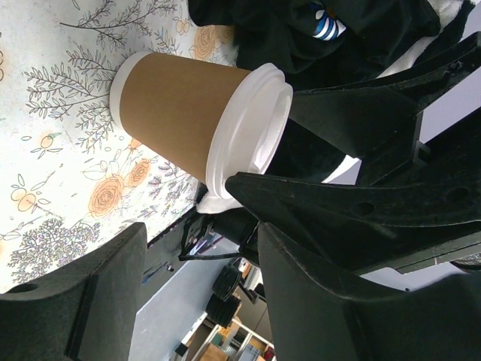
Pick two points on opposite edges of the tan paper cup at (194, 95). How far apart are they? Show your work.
Actual span ≈ 11.8 cm
Endpoints: (135, 54), (274, 150)
Span in pixels = √((274 - 135)² + (150 - 54)²) = 169 px
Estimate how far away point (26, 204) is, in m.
0.207
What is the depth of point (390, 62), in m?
0.356
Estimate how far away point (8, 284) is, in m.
0.225
